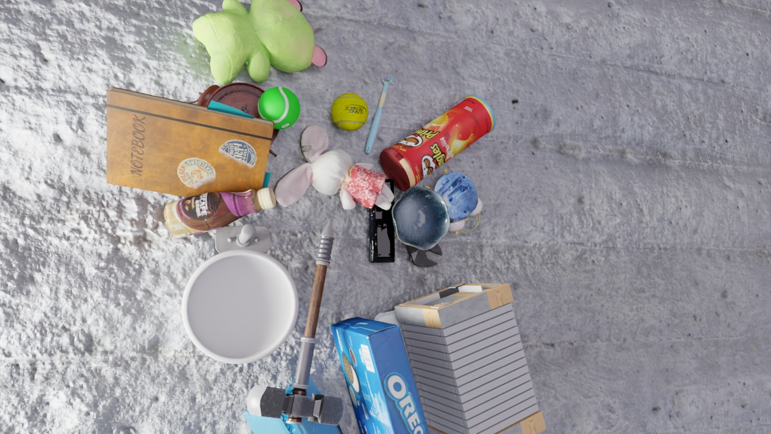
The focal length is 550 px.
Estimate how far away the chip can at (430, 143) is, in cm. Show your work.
Edge pixels: (386, 175), (491, 109)
Real span across the view ≈ 22.7 cm
Span in the image = √((491 − 386)² + (175 − 109)²) = 124 px
Depth = focal length × real span ÷ span in the image = 550 × 22.7 ÷ 124 = 100.7 cm
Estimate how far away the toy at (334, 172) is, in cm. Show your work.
Edge pixels: (274, 191), (393, 192)
Real span across the view ≈ 20.2 cm
Span in the image = √((393 − 274)² + (192 − 191)²) = 119 px
Depth = focal length × real span ÷ span in the image = 550 × 20.2 ÷ 119 = 93.4 cm
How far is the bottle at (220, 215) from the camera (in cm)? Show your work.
Edge pixels: (165, 221), (275, 197)
Real span across the view ≈ 17.7 cm
Span in the image = √((275 − 165)² + (221 − 197)²) = 113 px
Depth = focal length × real span ÷ span in the image = 550 × 17.7 ÷ 113 = 86.2 cm
